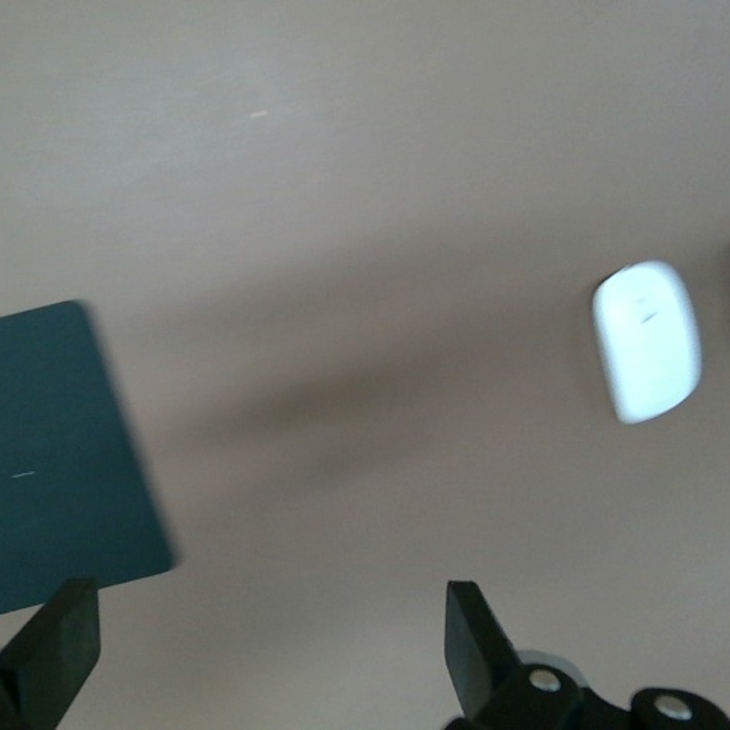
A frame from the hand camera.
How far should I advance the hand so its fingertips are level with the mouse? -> 24.4 cm.
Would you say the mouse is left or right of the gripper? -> Right.
